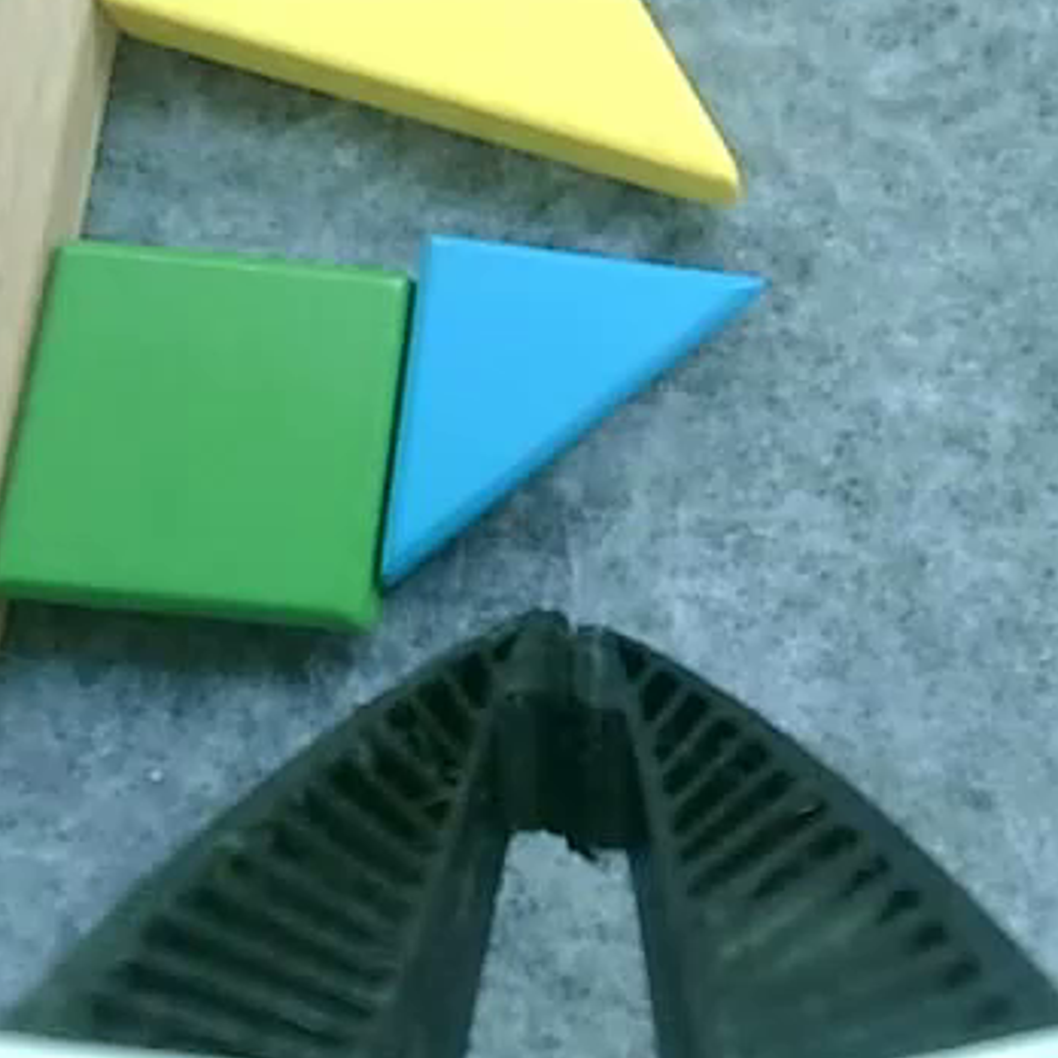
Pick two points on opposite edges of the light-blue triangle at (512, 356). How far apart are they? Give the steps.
Real size ≈ 2.5 cm
Edge pixels: (426, 246), (576, 437)
Size in the image = √((576 - 426)² + (437 - 246)²) = 243 px
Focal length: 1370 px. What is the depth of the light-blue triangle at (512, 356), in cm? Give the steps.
Distance from the camera = focal length × real size / size in the image = 1370 × 2.5 / 243 = 14.1 cm
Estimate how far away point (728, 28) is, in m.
0.153
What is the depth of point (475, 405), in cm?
13.5
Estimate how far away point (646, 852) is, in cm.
10.0
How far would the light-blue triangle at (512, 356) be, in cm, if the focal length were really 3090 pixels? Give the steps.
Distance from the camera = focal length × real size / size in the image = 3090 × 2.5 / 243 = 31.8 cm
